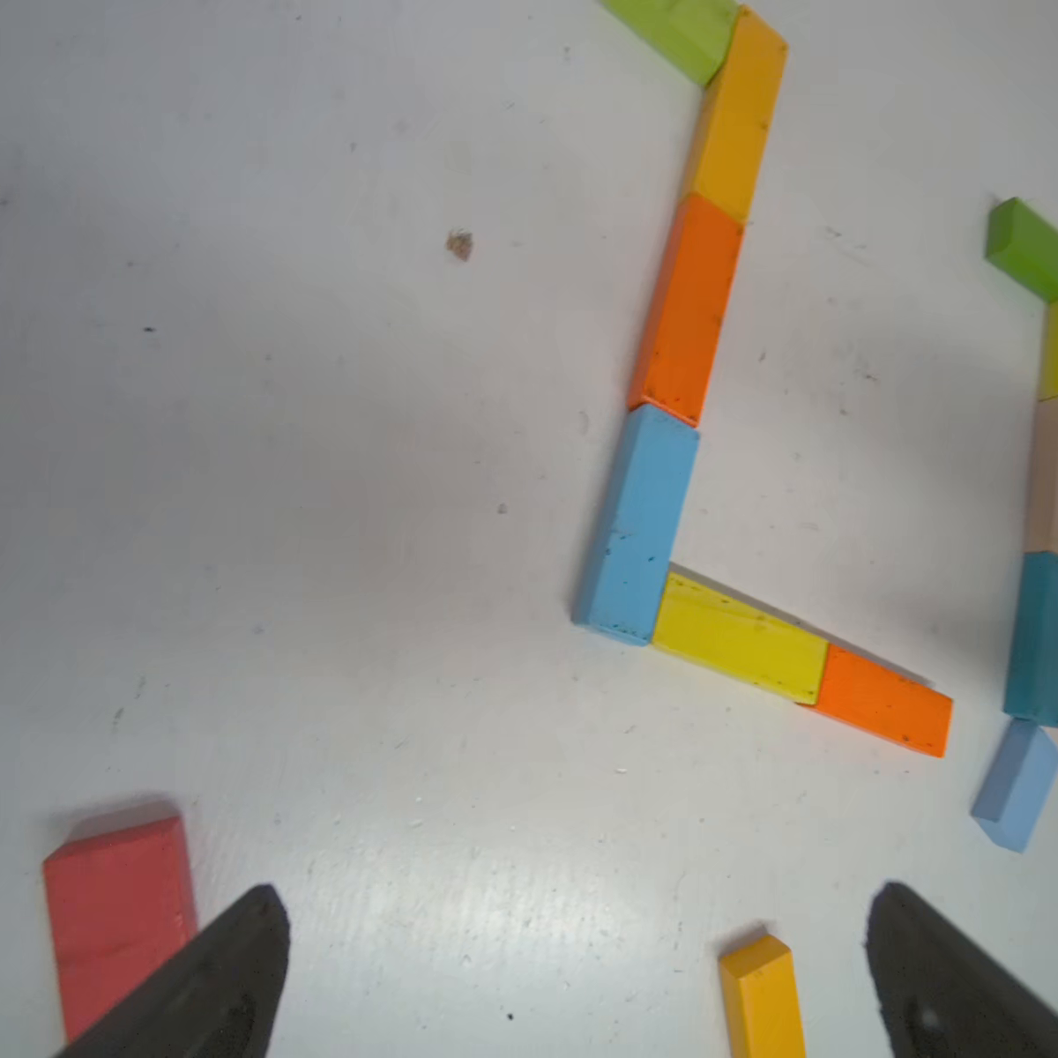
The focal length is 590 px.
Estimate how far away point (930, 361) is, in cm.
32.9
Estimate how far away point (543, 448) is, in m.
0.234
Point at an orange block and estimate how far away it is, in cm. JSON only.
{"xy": [696, 277], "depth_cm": 25.1}
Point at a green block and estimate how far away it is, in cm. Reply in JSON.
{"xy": [1031, 251], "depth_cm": 34.4}
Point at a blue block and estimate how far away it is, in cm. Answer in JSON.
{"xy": [626, 567], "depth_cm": 23.0}
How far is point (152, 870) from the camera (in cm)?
16.8
